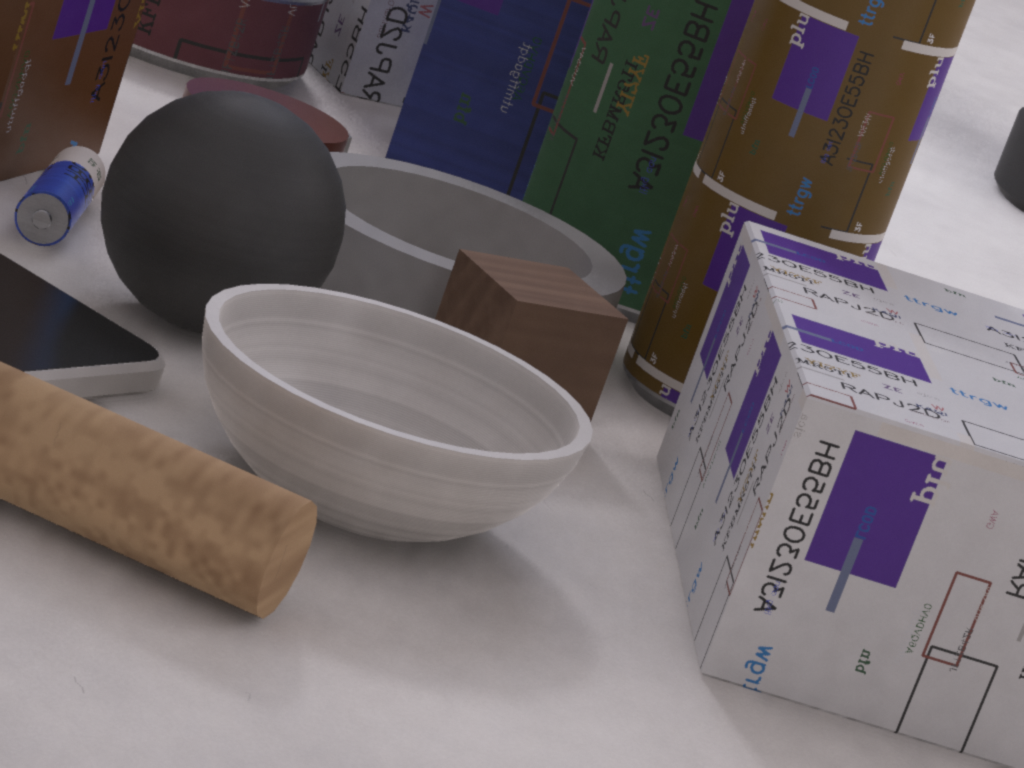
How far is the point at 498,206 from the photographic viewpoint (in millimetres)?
886

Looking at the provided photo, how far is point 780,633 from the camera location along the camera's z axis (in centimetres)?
66.7

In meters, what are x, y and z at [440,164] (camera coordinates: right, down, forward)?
(-0.022, -0.068, 0.981)

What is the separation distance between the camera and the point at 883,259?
108.2 centimetres

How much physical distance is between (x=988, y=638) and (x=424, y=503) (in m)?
0.122

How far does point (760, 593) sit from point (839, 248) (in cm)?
17.3

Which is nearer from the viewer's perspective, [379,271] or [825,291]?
[825,291]

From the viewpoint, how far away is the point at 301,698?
0.593 metres

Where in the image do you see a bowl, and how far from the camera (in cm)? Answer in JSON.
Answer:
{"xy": [394, 392], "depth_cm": 72.7}

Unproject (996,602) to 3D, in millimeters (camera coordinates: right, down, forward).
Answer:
(101, 46, 666)

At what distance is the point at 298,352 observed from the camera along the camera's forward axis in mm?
720

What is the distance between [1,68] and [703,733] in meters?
0.280

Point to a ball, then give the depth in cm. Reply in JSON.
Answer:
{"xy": [220, 203], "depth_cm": 73.6}

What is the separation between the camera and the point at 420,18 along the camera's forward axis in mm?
1044

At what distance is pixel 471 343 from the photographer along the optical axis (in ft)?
2.384

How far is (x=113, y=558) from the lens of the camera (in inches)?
24.60

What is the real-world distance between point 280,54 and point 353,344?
30.1 centimetres

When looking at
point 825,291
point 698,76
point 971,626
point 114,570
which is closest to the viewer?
point 114,570

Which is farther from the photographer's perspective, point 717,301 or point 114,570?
point 717,301
